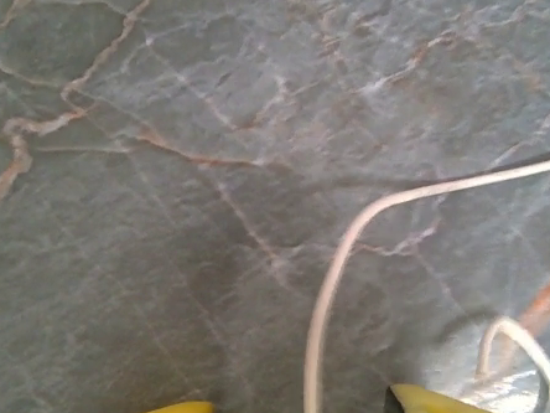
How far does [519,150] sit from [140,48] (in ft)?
0.252

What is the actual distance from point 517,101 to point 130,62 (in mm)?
76

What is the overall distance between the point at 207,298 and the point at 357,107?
0.047m

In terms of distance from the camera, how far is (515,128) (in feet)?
0.319

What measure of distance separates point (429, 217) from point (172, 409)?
0.195 ft

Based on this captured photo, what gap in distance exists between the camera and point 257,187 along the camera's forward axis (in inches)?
3.69

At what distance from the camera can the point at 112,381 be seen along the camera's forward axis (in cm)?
9.1

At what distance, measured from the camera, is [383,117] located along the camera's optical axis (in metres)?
0.096

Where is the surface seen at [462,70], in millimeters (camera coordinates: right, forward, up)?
(38, 97, 27)

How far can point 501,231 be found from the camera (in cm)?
9.6

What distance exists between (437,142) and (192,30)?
0.052 meters

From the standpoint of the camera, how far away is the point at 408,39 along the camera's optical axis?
96 millimetres

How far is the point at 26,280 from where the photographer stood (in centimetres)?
9.1

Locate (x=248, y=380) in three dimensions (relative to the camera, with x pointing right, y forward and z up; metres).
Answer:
(-0.005, 0.092, -0.033)

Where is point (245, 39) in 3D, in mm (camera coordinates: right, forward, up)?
(-5, 95, 32)

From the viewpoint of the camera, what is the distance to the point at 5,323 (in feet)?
0.296

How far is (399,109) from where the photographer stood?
9.6 cm

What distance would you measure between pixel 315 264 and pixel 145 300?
3.3cm
